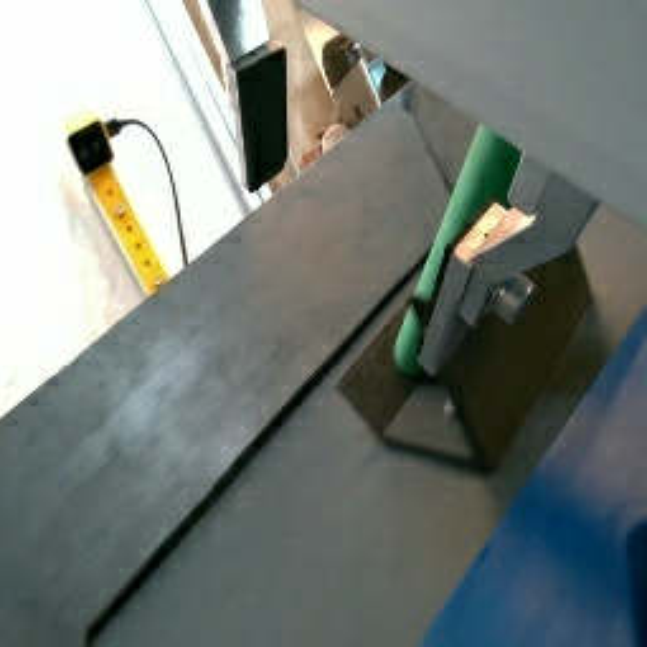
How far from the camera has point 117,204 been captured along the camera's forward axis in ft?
1.63

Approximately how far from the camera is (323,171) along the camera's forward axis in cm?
56.3

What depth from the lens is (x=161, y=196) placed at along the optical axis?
55.7 centimetres

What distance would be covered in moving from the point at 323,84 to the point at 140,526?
11.013 ft

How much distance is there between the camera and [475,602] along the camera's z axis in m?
0.09

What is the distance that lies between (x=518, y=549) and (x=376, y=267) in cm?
38.4

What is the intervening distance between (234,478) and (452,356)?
0.25 m

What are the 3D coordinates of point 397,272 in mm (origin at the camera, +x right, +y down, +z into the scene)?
(85, -44, 463)

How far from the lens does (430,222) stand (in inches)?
19.89

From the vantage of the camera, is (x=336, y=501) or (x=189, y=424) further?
(x=189, y=424)

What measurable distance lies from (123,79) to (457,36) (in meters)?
0.58

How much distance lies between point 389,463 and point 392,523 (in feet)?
0.13

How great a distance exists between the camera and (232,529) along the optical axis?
0.29 meters

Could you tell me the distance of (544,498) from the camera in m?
0.10

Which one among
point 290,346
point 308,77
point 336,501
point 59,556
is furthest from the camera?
point 308,77

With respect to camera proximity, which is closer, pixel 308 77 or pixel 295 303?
pixel 295 303

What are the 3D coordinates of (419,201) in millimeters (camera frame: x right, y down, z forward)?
(127, -120, 526)

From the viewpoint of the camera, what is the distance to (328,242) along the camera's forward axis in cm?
49.0

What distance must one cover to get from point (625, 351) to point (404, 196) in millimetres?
435

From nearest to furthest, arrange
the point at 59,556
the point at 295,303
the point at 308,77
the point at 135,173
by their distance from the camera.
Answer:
the point at 59,556, the point at 295,303, the point at 135,173, the point at 308,77

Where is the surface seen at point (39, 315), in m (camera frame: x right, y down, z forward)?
(-0.349, -0.007, 0.476)

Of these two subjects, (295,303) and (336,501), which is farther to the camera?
(295,303)

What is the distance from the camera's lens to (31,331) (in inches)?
18.53
